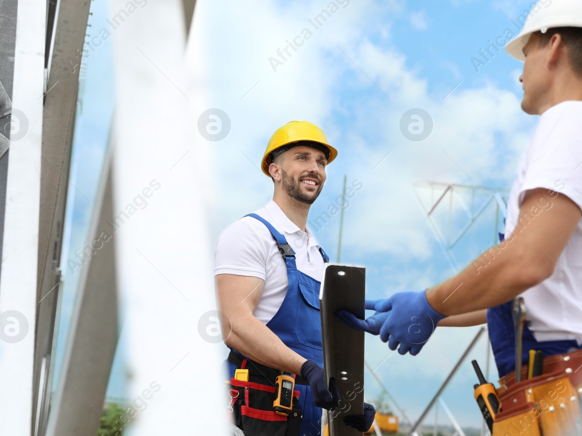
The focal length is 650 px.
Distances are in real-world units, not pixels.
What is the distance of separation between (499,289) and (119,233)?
881 mm

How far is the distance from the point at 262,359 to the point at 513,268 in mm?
1421

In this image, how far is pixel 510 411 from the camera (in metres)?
1.56

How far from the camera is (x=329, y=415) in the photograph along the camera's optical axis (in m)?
2.68

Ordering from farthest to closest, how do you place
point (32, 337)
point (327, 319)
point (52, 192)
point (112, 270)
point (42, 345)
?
1. point (42, 345)
2. point (52, 192)
3. point (327, 319)
4. point (32, 337)
5. point (112, 270)

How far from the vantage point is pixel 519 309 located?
61.6 inches

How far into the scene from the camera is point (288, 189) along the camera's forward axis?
3.18m

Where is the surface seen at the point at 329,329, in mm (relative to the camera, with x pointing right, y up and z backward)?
(139, -402, -2310)

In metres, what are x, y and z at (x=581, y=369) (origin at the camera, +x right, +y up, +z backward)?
(0.66, -0.34, -1.44)

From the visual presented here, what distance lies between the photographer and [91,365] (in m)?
1.50

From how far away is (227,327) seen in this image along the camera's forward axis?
106 inches

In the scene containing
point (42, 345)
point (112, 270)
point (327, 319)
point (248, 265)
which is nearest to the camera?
point (112, 270)

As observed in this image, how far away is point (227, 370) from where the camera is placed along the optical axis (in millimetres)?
2774

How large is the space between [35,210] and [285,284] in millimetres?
1169

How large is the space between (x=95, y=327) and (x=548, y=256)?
100 cm

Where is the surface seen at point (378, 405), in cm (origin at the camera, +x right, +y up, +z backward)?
(176, -379, -1289)

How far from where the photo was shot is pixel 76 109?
15.1 ft

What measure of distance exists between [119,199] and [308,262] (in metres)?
2.04

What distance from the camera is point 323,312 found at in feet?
7.38

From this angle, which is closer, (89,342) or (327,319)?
(89,342)

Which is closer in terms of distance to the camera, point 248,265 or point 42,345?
point 248,265

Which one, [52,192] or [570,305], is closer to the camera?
[570,305]

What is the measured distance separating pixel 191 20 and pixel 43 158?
2.31 metres
